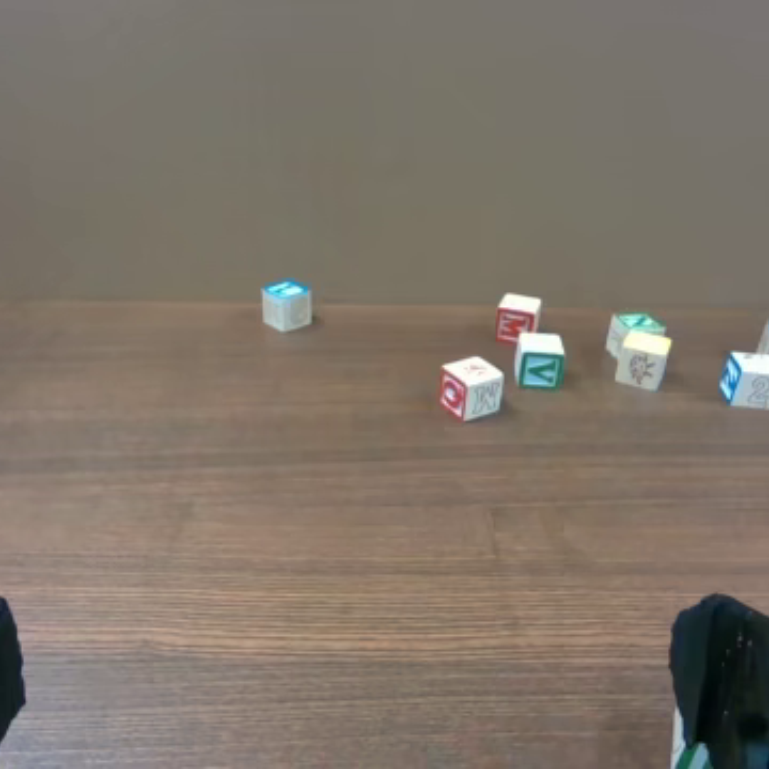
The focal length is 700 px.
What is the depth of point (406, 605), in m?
0.32
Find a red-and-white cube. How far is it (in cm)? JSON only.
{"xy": [518, 310], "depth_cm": 54.6}
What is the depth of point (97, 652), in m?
0.29
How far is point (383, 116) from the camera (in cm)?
55.0
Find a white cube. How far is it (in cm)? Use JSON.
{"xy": [755, 372], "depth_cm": 46.7}
